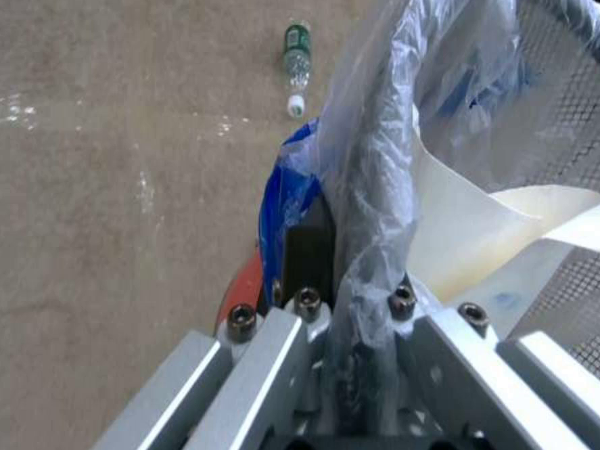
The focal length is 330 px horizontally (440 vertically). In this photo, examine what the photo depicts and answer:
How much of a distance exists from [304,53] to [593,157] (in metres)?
0.572

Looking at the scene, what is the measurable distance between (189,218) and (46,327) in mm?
201

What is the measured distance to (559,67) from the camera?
0.154 meters

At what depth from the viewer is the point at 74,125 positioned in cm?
48.4

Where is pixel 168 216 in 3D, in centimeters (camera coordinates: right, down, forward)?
(-19.6, -0.9, 49.6)

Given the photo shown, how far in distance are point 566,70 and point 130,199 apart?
0.496 m

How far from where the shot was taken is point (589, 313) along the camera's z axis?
0.186 meters

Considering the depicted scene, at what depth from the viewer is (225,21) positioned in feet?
2.248

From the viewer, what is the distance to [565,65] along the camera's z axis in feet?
0.500

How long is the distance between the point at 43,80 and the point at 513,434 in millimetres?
628

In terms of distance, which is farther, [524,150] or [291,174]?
[524,150]

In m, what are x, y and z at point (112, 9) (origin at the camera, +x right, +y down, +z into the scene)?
(-0.330, -0.286, 0.580)

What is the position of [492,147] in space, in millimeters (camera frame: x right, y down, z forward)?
(106, -32, 181)

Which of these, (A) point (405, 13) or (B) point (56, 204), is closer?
(A) point (405, 13)

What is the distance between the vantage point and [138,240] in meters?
0.466

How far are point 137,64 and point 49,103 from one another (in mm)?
141

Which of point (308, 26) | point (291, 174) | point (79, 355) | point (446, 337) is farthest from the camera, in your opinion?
point (308, 26)

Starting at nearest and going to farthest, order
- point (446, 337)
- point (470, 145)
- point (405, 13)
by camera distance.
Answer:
point (446, 337) → point (405, 13) → point (470, 145)

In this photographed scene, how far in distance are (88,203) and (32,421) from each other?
206 mm

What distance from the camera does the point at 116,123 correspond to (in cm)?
51.2

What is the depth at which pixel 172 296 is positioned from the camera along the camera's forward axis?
45.9 centimetres

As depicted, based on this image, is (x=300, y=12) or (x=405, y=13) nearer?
(x=405, y=13)

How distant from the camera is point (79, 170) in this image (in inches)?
18.33
